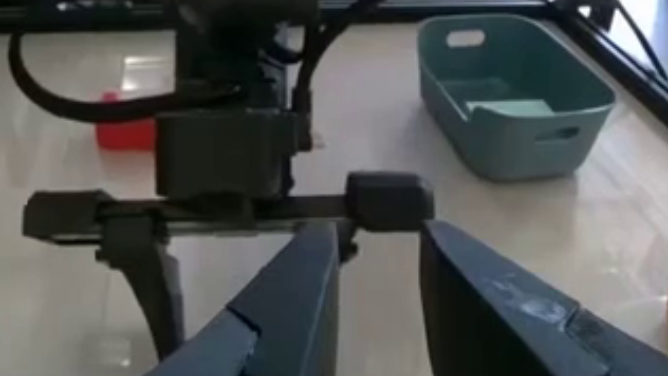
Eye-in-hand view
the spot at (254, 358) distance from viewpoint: 2.6 inches
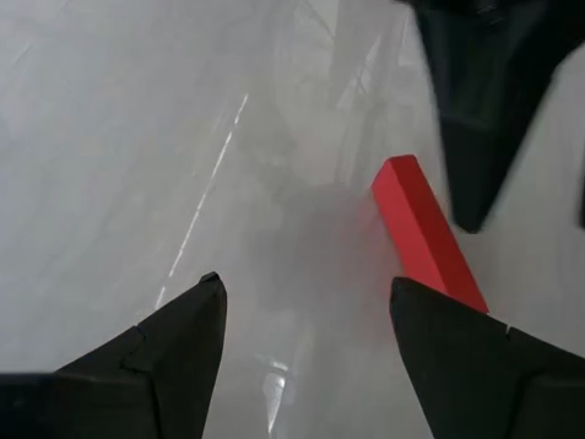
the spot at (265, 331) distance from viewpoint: 5.9 inches
